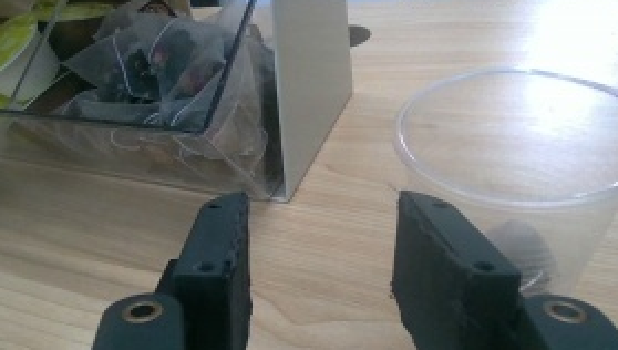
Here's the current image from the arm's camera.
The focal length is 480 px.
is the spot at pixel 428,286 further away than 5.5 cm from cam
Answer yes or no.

yes

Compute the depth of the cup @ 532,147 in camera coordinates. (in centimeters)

17.7 cm

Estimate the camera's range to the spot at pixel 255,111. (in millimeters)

243 mm

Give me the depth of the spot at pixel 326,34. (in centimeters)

29.6 cm

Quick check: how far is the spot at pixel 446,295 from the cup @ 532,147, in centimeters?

11.8 cm

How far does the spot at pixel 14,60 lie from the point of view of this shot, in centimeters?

25.9 cm

